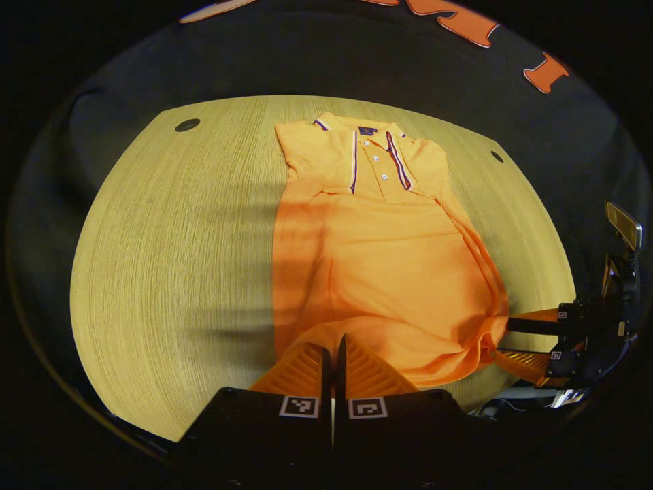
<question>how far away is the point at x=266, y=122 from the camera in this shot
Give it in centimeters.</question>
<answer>around 35.4 centimeters</answer>
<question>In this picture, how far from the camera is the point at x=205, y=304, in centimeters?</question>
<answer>around 19.8 centimeters</answer>
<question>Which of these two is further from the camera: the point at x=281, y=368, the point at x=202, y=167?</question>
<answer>the point at x=202, y=167</answer>
